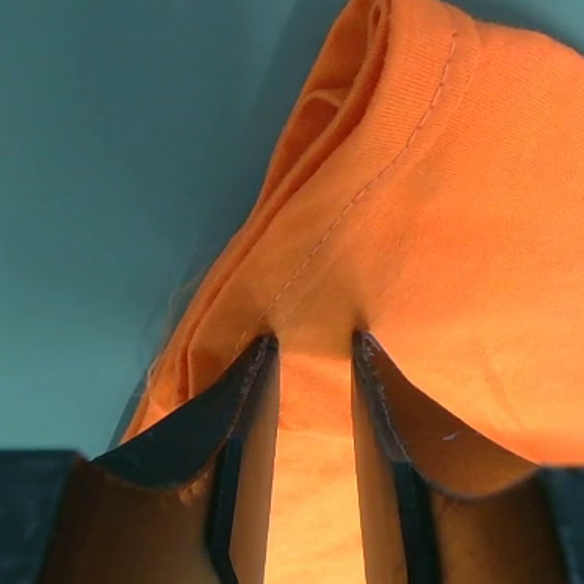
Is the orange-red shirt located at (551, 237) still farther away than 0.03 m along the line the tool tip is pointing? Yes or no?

No.

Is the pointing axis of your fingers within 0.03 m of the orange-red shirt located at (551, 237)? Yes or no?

No.

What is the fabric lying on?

The orange fabric is lying on a blue-green surface.

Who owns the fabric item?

Can't tell from the photo.

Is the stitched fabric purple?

No, it's orange.

